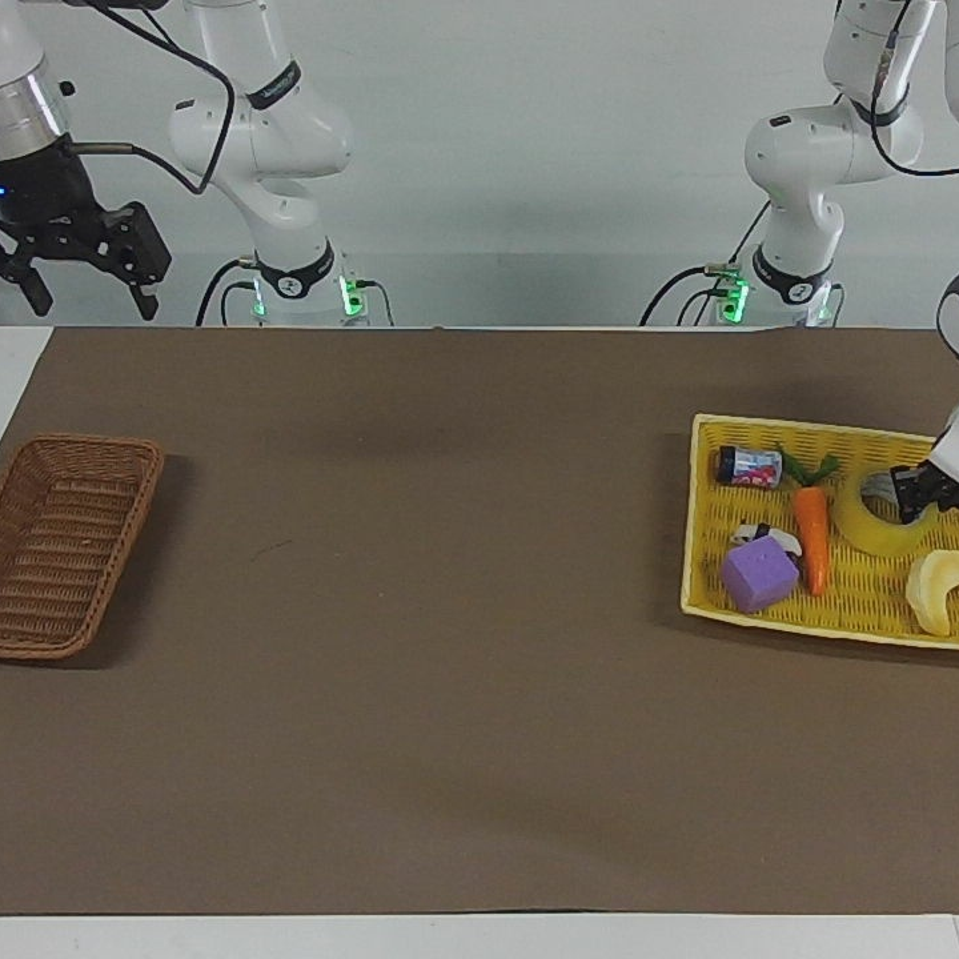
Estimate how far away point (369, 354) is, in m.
1.215
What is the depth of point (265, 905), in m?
0.782
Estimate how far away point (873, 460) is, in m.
1.048
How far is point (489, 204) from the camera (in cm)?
180.6
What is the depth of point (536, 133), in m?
1.677
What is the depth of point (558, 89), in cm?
159.9
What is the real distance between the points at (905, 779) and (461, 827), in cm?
46.5
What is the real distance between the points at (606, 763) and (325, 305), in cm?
86.4
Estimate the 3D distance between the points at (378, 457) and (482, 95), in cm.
88.8
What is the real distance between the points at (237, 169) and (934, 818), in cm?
116.3
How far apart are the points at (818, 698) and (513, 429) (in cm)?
51.6
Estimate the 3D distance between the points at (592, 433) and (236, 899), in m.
0.690
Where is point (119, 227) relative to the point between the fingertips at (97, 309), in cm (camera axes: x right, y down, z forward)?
5.9, -4.6, -8.2
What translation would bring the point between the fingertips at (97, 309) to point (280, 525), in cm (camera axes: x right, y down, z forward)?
5.6, 20.4, 33.4
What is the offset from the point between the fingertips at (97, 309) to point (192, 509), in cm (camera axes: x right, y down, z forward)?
-6.0, 18.4, 34.6
